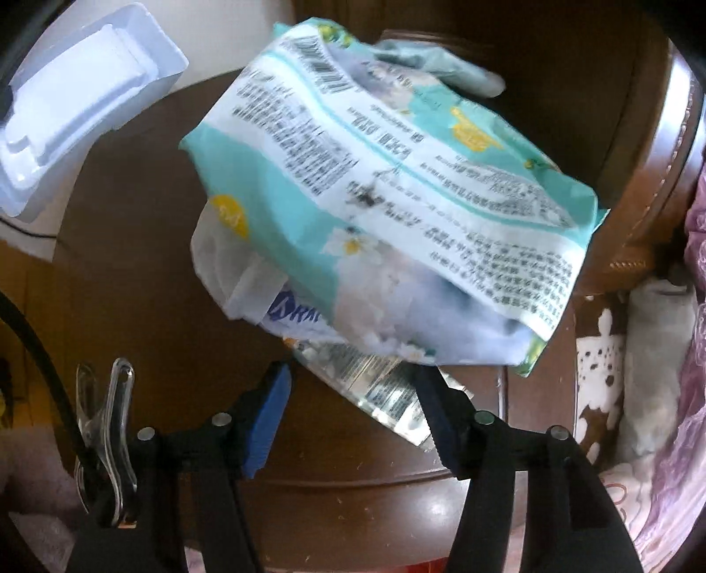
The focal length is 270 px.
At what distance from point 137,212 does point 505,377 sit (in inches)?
9.56

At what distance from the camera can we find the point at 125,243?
0.124m

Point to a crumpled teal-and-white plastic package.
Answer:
[397,185]

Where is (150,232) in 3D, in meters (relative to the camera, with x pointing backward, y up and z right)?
(-0.125, 0.037, -0.118)

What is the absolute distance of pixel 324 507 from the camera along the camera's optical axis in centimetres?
12.7

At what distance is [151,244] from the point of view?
0.125 metres

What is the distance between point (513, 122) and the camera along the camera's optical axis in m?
0.151

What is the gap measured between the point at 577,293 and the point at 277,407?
19.2cm

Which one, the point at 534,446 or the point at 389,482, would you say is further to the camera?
the point at 389,482

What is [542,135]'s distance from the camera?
14.0cm

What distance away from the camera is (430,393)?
0.095 m

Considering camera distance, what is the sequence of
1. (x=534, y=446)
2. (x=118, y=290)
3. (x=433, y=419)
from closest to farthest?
(x=534, y=446) → (x=433, y=419) → (x=118, y=290)

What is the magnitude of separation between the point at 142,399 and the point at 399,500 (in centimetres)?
17.1

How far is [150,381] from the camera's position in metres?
0.126

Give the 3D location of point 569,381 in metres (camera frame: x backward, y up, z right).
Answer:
(-0.134, -0.058, 0.149)

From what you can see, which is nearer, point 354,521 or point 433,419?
point 433,419

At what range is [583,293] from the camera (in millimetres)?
138

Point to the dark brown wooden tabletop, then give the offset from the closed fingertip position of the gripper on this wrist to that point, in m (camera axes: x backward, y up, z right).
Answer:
[133, 212], offset (0.005, 0.089, -0.138)

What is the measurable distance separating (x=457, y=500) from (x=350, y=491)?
0.071 m
